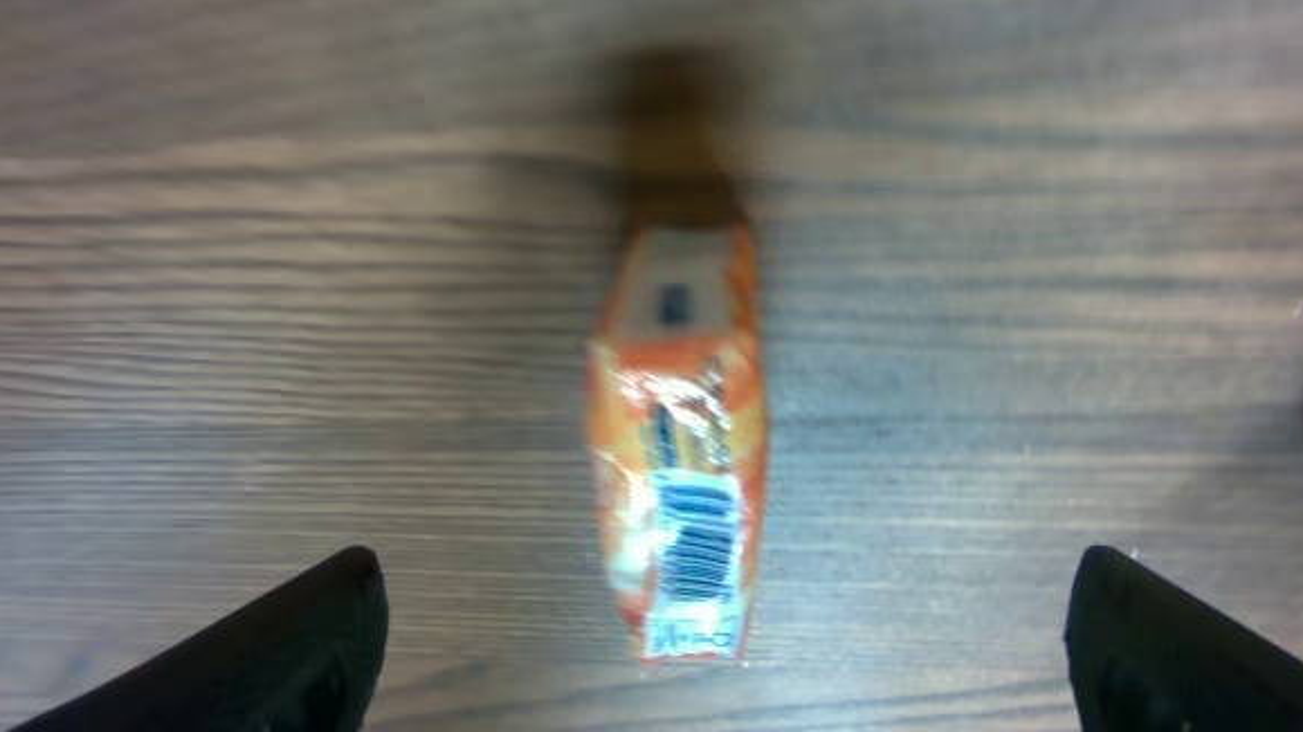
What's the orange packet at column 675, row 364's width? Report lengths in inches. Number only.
1.1
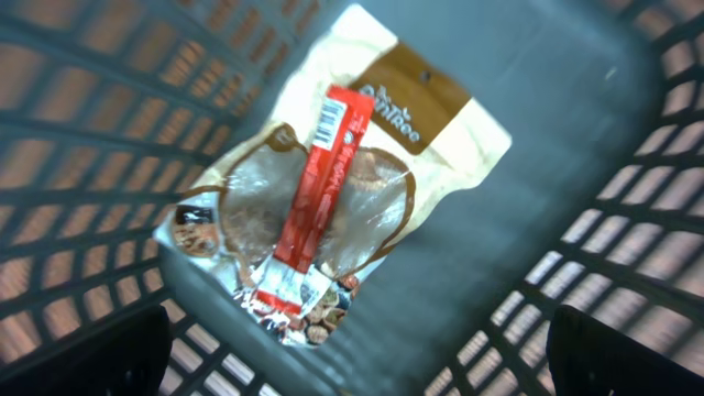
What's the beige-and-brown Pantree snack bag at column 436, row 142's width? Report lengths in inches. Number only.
5.2
